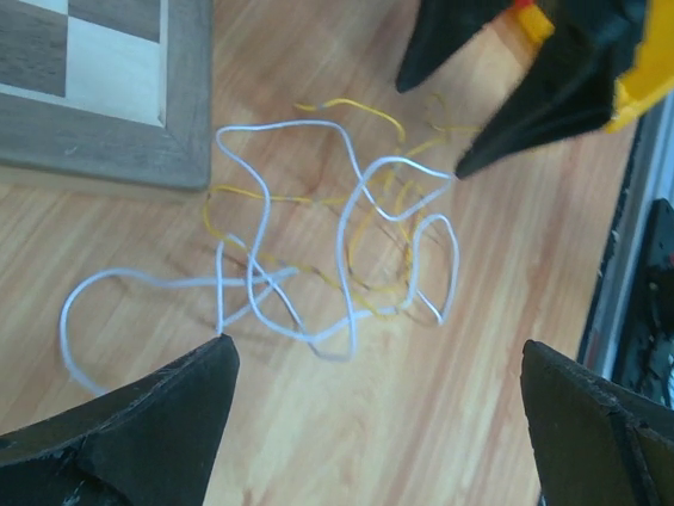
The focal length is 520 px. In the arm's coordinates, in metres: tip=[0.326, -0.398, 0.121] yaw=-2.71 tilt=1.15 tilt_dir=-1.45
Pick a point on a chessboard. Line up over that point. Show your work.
Chessboard: pixel (75, 56)
Where the gripper would land: (243, 358)
Offset right in the image ≈ -0.080 m
Offset up in the image ≈ 0.103 m
Image right, in the arm's axes = (cos(yaw), sin(yaw)) = (cos(-2.71), sin(-2.71)) = (-0.908, -0.418)
Image up, in the arm's axes = (-sin(yaw), cos(yaw)) = (0.418, -0.908)
Move = offset right × image right + offset up × image up = -0.080 × (-0.908, -0.418) + 0.103 × (0.418, -0.908) = (0.116, -0.060) m
Goal = tip + move = (0.326, -0.398) + (0.116, -0.060) = (0.442, -0.458) m
Distance to move = √(0.116² + (-0.060)²) = 0.131 m
Lined up before moving (within 0.02 m)? 0.131 ≥ 0.02, so no
